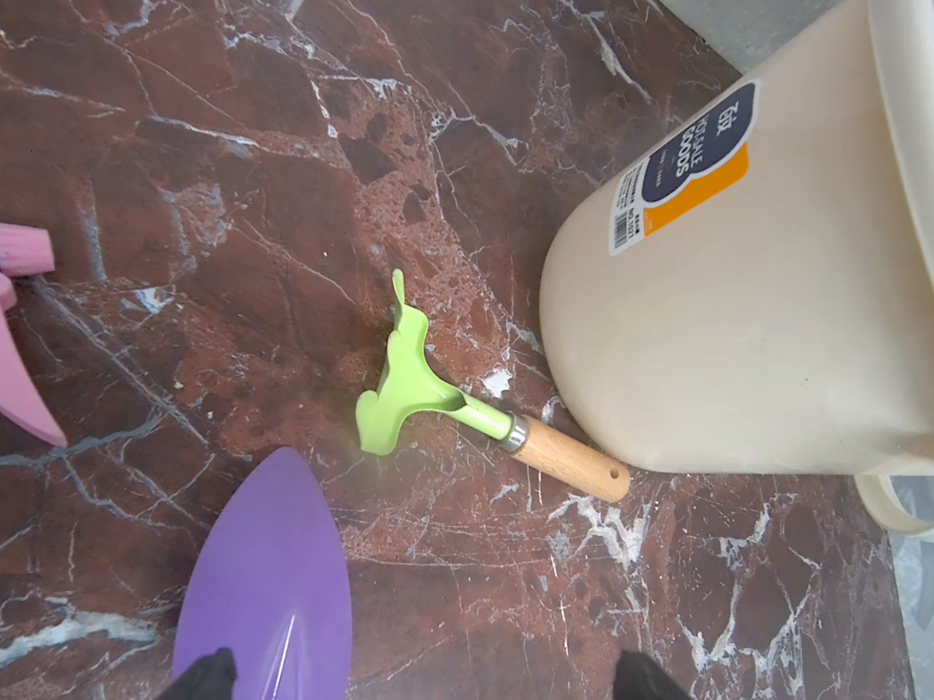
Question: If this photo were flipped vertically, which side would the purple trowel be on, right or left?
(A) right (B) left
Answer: (B)

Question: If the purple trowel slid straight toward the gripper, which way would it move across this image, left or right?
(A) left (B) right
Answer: (B)

